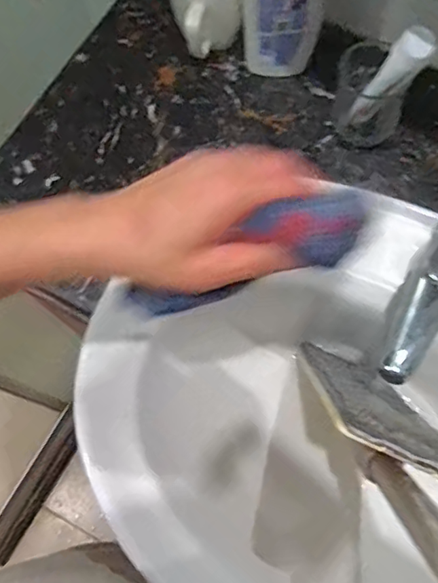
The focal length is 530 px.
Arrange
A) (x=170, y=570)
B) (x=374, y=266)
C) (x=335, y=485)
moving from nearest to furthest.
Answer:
(x=170, y=570) < (x=374, y=266) < (x=335, y=485)

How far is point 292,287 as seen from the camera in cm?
54.2

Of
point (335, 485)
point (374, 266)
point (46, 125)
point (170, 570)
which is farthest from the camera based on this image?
point (46, 125)

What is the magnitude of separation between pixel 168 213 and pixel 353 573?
429mm

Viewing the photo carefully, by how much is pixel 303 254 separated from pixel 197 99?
1.331ft

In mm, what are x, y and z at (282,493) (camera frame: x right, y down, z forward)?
(71, 226, 572)

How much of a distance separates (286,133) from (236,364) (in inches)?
10.66

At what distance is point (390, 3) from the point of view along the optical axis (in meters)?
0.561

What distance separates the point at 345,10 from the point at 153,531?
1.815 feet

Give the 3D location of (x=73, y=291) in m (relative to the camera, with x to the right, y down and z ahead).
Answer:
(-0.147, 0.001, 0.556)

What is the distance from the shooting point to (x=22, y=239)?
0.919 feet

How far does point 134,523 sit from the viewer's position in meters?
0.477

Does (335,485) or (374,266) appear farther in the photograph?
(335,485)

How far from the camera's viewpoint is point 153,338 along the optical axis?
53.6 cm

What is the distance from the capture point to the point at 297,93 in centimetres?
62.7

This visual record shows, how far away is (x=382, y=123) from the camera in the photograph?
56.5 cm

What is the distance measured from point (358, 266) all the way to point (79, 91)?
1.272ft

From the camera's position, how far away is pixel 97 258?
0.290 meters

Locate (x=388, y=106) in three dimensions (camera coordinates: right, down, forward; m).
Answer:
(0.177, -0.191, 0.553)

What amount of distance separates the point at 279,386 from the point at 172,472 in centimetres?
17.5

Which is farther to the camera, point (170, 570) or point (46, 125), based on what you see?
point (46, 125)

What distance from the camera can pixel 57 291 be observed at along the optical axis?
0.549 metres
